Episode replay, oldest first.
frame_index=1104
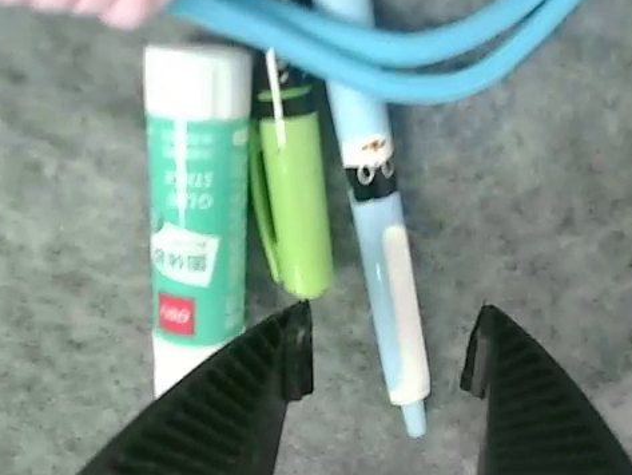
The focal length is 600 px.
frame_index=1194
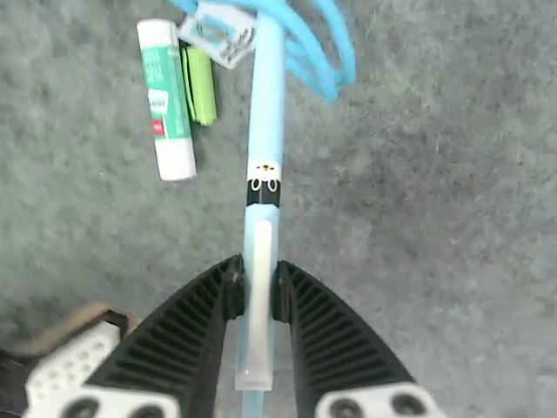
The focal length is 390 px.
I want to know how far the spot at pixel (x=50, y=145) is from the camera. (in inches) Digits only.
8.9
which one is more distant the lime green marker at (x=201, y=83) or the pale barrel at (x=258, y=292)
lime green marker
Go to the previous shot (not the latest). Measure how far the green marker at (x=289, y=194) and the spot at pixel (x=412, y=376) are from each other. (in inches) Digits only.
2.1
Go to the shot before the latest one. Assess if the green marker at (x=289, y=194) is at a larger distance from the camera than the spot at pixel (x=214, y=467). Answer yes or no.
Yes.
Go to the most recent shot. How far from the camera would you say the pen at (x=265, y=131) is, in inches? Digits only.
5.4
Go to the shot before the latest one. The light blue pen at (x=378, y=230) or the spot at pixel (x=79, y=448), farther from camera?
spot at pixel (x=79, y=448)
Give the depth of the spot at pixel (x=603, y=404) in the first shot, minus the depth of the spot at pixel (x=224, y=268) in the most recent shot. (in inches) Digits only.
1.1
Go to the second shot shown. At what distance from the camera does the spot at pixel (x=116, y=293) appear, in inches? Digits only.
9.7
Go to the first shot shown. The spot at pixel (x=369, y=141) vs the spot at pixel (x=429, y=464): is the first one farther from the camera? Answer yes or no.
No.
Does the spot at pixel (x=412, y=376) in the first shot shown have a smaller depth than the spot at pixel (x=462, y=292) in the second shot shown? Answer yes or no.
Yes.
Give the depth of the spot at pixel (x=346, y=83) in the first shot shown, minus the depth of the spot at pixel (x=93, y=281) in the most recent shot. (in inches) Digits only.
-4.9
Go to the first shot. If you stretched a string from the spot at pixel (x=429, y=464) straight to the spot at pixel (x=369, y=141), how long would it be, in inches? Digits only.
3.7
